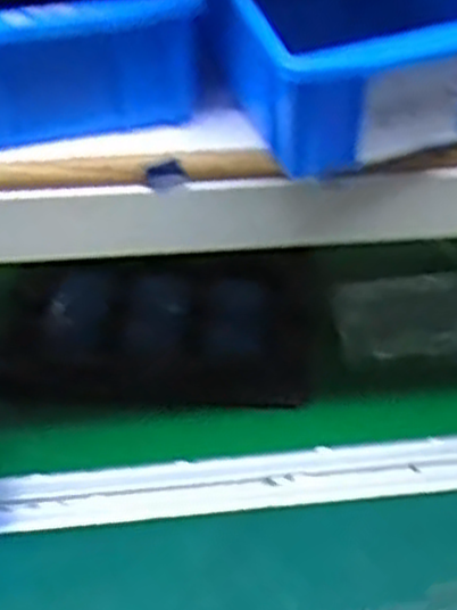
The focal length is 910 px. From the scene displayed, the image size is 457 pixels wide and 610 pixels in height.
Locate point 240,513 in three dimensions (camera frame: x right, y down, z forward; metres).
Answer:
(0.007, 0.132, 0.568)

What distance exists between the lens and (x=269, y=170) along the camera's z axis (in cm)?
44.0

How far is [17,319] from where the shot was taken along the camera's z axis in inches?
26.26

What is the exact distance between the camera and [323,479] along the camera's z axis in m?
0.587

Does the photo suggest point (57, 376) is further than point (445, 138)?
Yes

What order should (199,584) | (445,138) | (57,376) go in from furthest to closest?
(57,376) → (199,584) → (445,138)

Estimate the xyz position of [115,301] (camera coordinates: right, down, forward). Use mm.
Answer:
(-82, -1, 684)

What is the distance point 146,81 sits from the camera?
17.58 inches

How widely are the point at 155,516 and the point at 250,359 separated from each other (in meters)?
0.139

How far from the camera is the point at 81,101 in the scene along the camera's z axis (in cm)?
44.2

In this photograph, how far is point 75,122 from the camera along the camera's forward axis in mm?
447

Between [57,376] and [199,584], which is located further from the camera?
[57,376]

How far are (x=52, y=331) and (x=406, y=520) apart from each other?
0.281 meters

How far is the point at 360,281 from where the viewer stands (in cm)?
67.6

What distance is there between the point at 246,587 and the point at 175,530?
66 millimetres

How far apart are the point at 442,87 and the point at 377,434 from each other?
28.8 cm

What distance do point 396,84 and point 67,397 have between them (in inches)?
12.93

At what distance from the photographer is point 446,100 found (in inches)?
16.67

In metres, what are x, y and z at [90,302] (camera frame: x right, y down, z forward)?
(-0.099, 0.000, 0.680)

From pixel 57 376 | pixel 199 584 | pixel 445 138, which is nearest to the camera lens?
pixel 445 138

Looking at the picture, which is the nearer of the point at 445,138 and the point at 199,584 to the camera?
the point at 445,138

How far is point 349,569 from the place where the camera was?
53.2cm

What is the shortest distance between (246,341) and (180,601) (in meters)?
0.213
